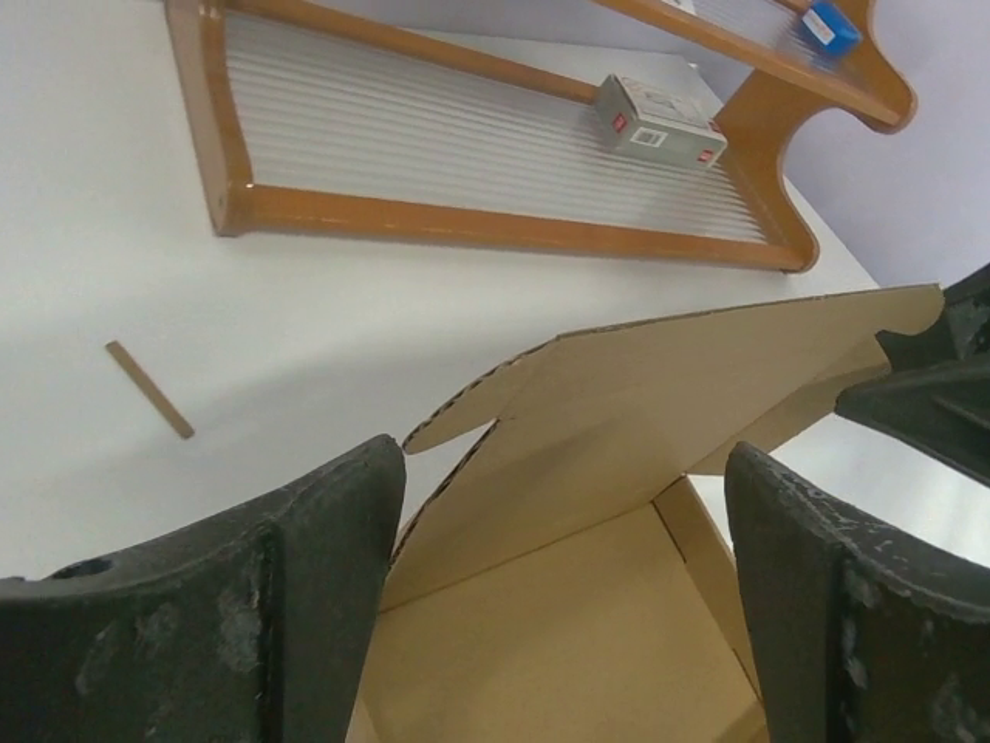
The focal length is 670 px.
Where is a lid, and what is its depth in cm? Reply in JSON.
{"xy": [678, 386], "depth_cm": 19.6}
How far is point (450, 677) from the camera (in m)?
0.265
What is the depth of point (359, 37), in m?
0.432
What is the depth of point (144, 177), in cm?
31.1
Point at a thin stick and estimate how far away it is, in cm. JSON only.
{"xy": [149, 389], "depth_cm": 26.1}
